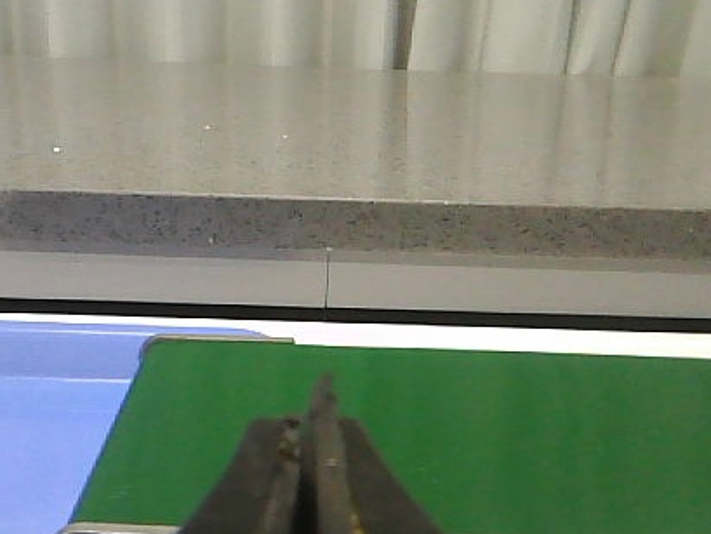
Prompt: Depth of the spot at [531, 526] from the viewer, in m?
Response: 0.32 meters.

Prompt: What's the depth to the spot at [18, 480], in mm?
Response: 425 millimeters.

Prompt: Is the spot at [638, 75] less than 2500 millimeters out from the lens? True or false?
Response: True.

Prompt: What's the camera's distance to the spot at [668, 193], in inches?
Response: 25 inches.

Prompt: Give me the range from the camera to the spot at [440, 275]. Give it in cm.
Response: 62 centimeters.

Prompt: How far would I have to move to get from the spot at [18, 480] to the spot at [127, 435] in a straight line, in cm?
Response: 11 centimeters.

